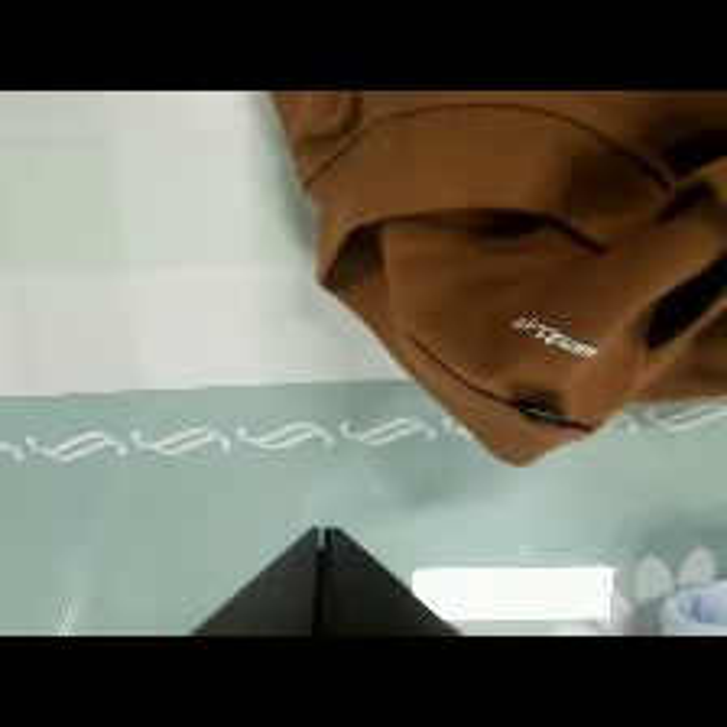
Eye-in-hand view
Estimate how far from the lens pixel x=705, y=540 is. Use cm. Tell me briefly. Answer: The estimated depth of pixel x=705, y=540 from the camera is 29.8 cm.
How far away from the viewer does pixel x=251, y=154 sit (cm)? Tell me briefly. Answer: From the viewpoint of this photo, pixel x=251, y=154 is 23.5 cm away.
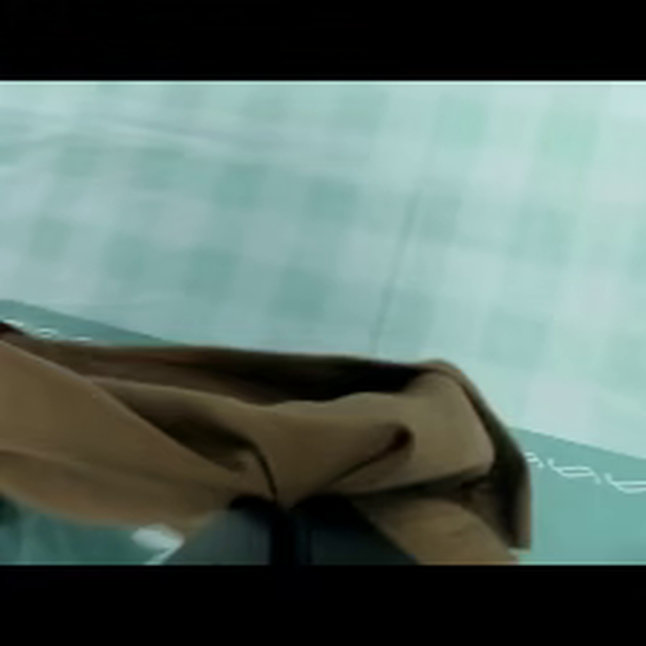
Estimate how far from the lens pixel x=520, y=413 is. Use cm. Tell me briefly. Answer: The estimated depth of pixel x=520, y=413 from the camera is 46.1 cm.
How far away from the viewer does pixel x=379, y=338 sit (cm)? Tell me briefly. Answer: From the viewpoint of this photo, pixel x=379, y=338 is 49.6 cm away.
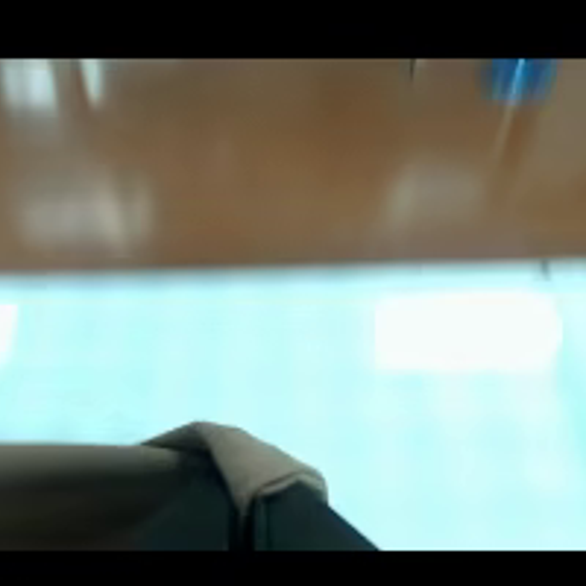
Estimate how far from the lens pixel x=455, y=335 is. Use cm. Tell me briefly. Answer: The estimated depth of pixel x=455, y=335 from the camera is 77.5 cm.
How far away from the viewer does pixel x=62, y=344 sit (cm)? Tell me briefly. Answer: From the viewpoint of this photo, pixel x=62, y=344 is 77.1 cm away.
